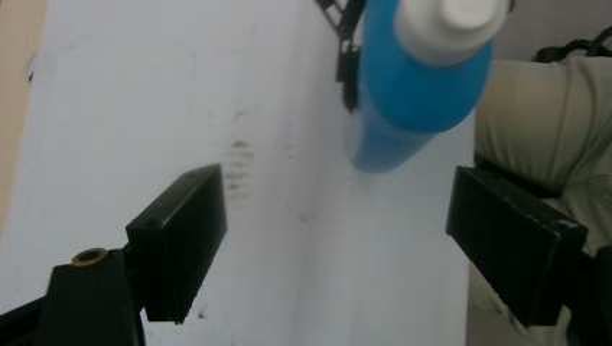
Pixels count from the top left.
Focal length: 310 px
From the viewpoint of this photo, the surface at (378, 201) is 31.3 cm away.
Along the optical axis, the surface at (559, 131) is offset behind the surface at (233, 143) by 9.1 cm.
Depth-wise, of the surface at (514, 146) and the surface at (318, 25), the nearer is the surface at (318, 25).
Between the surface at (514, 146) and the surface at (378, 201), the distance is 28.2 cm.
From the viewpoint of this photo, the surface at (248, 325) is 31.1 cm away.
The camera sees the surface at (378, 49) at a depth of 12.5 cm.
